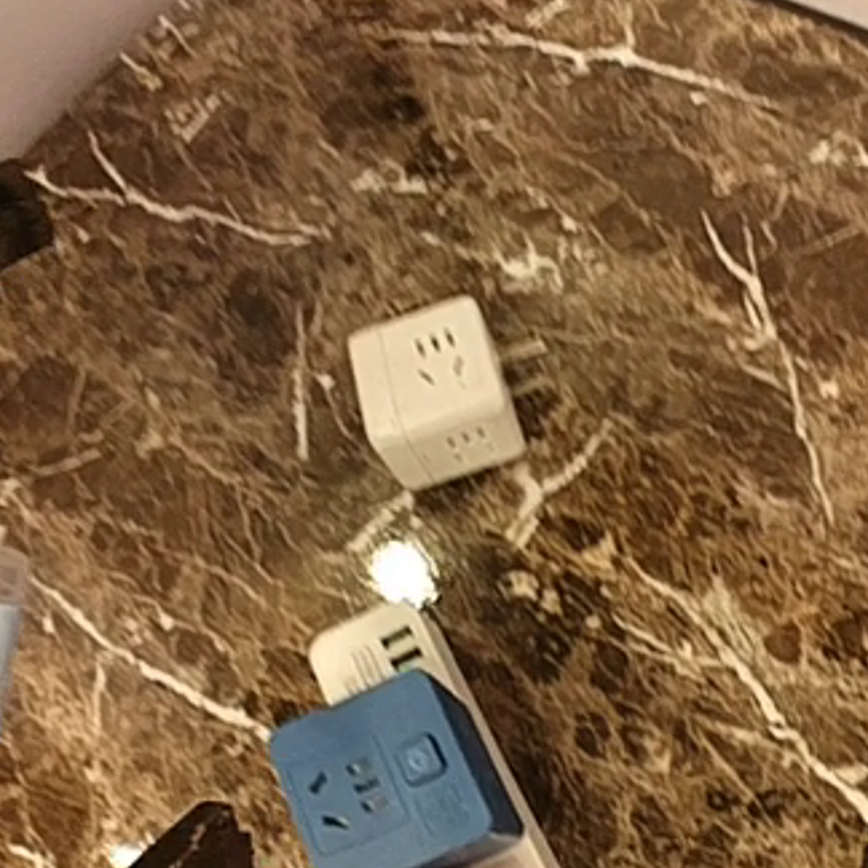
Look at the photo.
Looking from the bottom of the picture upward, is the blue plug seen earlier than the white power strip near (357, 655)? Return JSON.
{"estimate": "yes"}
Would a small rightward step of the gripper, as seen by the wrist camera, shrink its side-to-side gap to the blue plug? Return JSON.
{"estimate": "no"}
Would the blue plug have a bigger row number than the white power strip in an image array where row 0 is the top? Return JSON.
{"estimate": "yes"}
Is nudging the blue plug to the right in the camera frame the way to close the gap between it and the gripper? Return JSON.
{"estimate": "yes"}
